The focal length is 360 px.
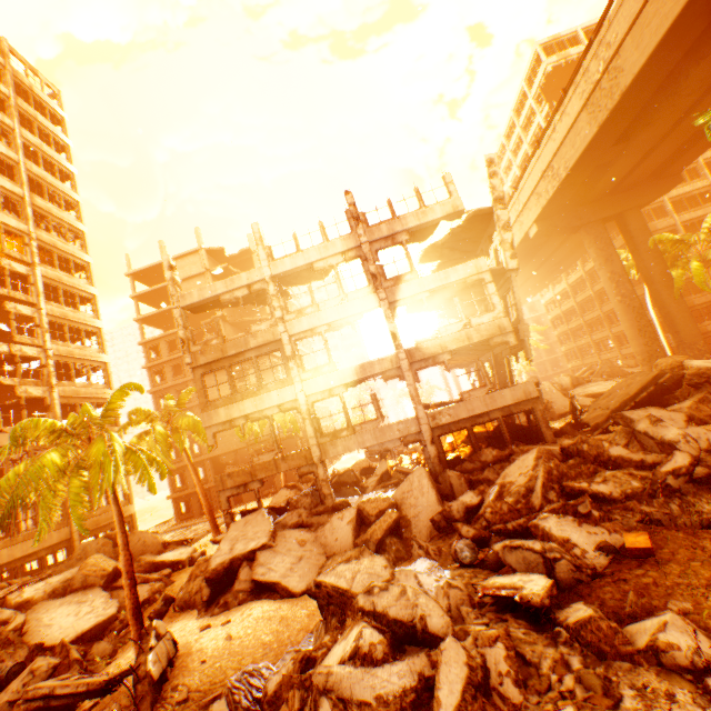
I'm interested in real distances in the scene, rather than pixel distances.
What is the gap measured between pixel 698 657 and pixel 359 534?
9883mm

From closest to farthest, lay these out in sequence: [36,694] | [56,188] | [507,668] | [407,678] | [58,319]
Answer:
[407,678] → [507,668] → [36,694] → [58,319] → [56,188]

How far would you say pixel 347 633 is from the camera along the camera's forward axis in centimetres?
564

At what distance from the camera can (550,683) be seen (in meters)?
4.52

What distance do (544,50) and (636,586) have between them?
201ft

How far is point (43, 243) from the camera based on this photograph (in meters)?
26.6

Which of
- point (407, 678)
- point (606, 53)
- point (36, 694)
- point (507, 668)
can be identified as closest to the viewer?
point (407, 678)

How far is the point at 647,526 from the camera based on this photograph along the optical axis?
7.46 meters

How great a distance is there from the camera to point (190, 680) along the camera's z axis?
8.33 metres

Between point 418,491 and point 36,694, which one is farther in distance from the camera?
point 418,491

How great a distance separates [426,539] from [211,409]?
11301 millimetres

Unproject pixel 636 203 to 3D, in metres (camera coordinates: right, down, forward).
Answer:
(22.16, -11.98, 28.08)

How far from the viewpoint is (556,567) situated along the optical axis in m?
6.55

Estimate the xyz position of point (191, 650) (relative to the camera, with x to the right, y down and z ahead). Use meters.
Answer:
(-4.41, 7.93, 9.56)

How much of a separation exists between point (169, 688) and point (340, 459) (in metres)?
51.7

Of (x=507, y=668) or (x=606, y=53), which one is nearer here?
(x=507, y=668)

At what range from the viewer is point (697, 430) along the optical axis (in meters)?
10.7

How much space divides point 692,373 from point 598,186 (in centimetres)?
1830

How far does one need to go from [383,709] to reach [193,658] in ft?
24.8

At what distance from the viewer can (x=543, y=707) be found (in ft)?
13.9

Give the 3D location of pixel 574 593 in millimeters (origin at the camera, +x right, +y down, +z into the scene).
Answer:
(3800, 4127, 6156)

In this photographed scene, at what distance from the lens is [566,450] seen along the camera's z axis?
427 inches

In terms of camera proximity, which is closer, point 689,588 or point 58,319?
point 689,588
